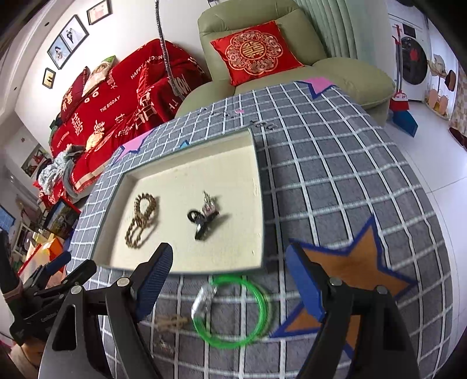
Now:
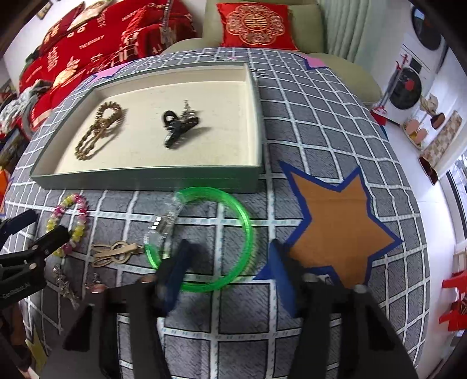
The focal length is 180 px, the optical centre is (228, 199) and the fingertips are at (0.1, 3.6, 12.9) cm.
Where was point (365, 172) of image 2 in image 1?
[379, 219]
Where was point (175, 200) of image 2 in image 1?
[209, 286]
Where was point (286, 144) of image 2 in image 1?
[296, 217]
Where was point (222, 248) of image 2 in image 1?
[246, 318]
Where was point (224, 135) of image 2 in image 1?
[240, 222]
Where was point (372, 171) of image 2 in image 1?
[388, 213]
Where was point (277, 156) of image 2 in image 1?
[288, 234]
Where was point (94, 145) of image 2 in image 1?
[140, 236]
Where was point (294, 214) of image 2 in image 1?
[301, 287]
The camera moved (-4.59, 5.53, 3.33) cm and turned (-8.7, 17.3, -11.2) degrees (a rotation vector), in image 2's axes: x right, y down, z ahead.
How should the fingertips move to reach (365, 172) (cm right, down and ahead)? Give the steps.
Match in image 1: (379, 219)
Lens distortion: large, but it mostly cancels out here
Corrected for the turn = (379, 219) rotated by (8.7, -17.3, 11.2) degrees = (299, 210)
Disparity in x = 299 − 365 = -66 px
Pixels from centre = 299 − 228 = 71 px
Depth = (focal length × move right − pixels from centre × move ahead) ÷ disparity = (180 × (-4.59) − 71 × 3.33) ÷ (-66) = (-826.2 − 236.43) ÷ (-66) = -1062.63 ÷ (-66) = 16.1 cm
Right of the camera ≈ 15.7 cm
Down from the camera ≈ -3.1 cm
Offset = (right, down, depth) − fingertips = (15.7, -3.1, 16.1) − (0.1, 3.6, 12.9) = (15.6, -6.7, 3.2) cm
Between the fingers? no
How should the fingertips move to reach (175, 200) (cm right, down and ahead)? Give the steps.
Match in image 1: (209, 286)
Lens distortion: too large to triangulate
Depth by eye ≈ 14.0 cm
Right of the camera ≈ -4.3 cm
Down from the camera ≈ 0.1 cm
Offset = (right, down, depth) − fingertips = (-4.3, 0.1, 14.0) − (0.1, 3.6, 12.9) = (-4.4, -3.5, 1.1) cm
Between the fingers? no
